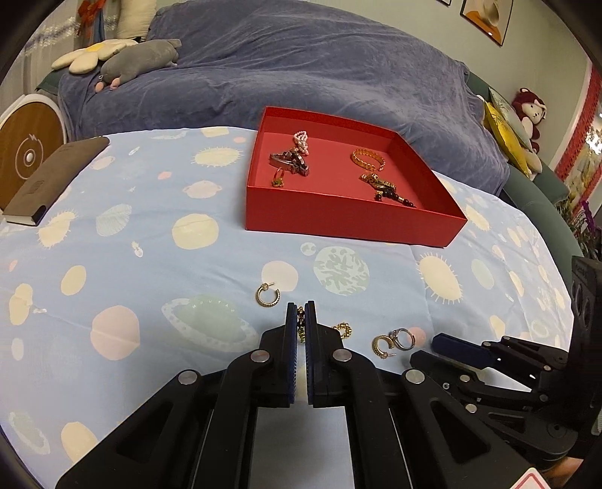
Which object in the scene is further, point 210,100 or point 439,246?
point 210,100

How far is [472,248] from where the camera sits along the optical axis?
0.274m

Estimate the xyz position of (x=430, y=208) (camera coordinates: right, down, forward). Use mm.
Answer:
(177, -62, 284)

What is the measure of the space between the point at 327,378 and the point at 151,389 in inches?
4.76

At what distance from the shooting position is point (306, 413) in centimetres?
12.3

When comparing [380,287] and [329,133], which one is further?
[329,133]

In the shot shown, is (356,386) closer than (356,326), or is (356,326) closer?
(356,386)

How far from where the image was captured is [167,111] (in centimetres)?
60.9

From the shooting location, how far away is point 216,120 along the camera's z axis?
2.187 ft

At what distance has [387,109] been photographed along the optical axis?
72.1 cm

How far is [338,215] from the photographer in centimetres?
20.3

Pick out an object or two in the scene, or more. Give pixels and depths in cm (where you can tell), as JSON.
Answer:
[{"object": "dark notebook", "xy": [56, 181]}, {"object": "red box", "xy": [349, 222], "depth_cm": 21.1}, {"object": "silver ring", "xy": [405, 337]}, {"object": "gold chain bracelet", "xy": [341, 328]}, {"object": "gold hoop earring", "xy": [268, 295]}]

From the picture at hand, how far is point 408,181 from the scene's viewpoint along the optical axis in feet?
1.099

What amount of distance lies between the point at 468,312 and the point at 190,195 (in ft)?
1.070

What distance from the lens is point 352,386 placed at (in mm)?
64

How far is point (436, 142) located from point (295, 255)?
2.960 feet

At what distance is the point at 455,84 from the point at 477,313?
1.563 metres

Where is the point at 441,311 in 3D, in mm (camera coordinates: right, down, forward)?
(135, 57, 194)
